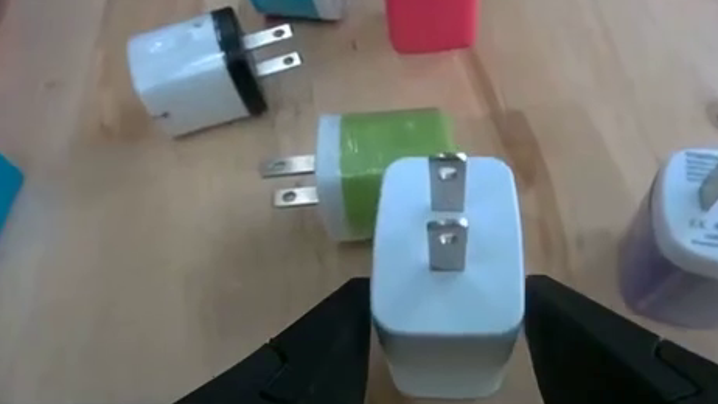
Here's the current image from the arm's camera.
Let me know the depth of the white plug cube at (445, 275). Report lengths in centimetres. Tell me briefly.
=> The camera sees the white plug cube at (445, 275) at a depth of 9.2 cm.
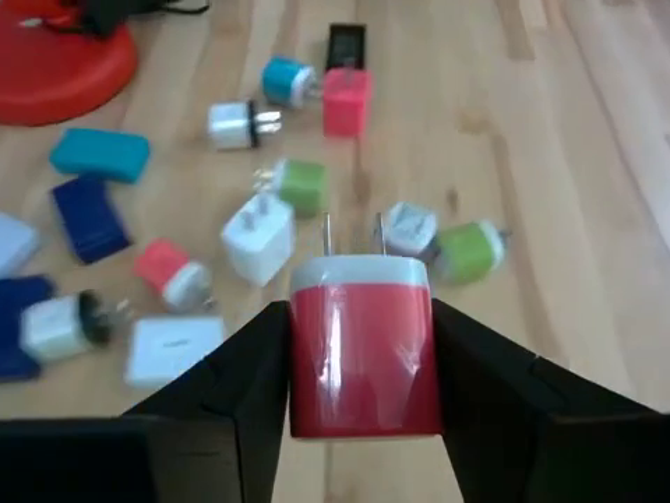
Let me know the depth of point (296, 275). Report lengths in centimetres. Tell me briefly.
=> The camera sees point (296, 275) at a depth of 9.7 cm.
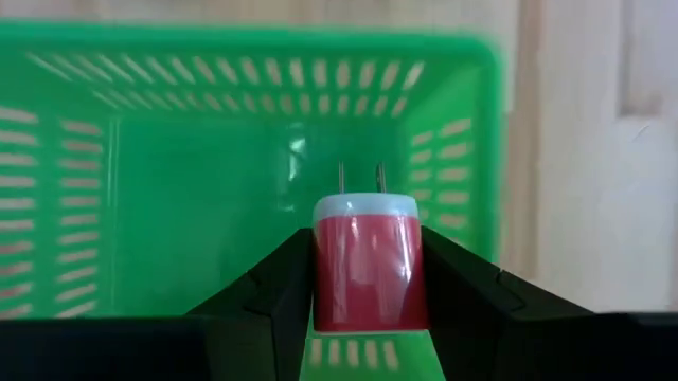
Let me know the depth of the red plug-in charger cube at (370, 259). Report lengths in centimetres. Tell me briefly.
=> The camera sees the red plug-in charger cube at (370, 259) at a depth of 8.6 cm.
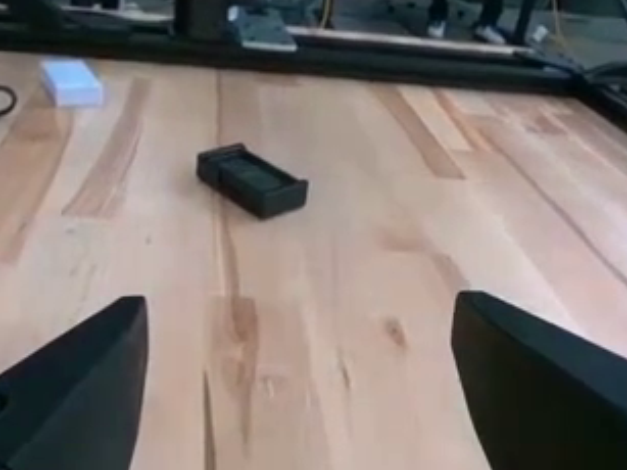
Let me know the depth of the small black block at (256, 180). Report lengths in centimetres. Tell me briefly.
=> The camera sees the small black block at (256, 180) at a depth of 37.9 cm.
